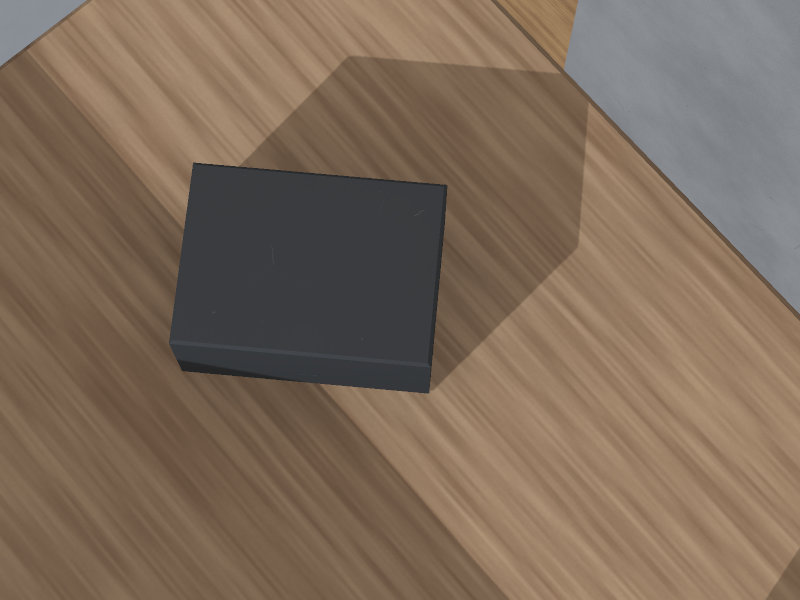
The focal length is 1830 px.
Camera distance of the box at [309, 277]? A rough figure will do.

447 millimetres.

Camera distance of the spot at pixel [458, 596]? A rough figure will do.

454 millimetres.

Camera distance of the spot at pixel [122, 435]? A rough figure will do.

466 millimetres.

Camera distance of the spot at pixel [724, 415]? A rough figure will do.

467 millimetres.

